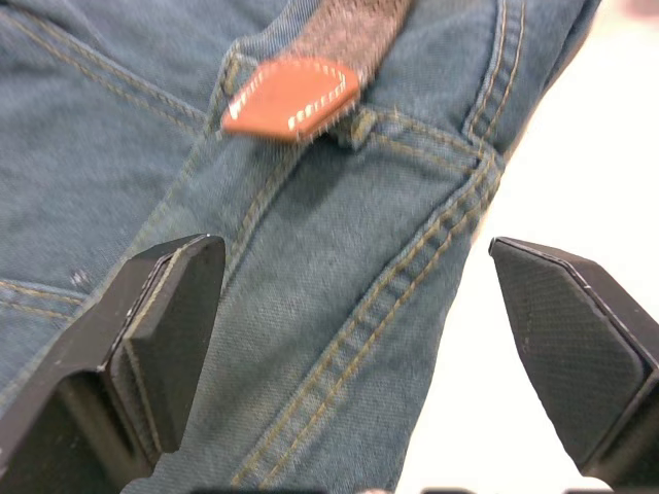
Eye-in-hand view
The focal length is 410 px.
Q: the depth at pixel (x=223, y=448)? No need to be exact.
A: Close to 13 cm.
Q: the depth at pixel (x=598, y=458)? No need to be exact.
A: Close to 6 cm.
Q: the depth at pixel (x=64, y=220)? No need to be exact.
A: Close to 16 cm.
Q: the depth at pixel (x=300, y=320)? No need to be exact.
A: Close to 14 cm.
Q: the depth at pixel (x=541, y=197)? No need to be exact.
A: Close to 17 cm.
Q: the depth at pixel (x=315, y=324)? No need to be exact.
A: Close to 14 cm.
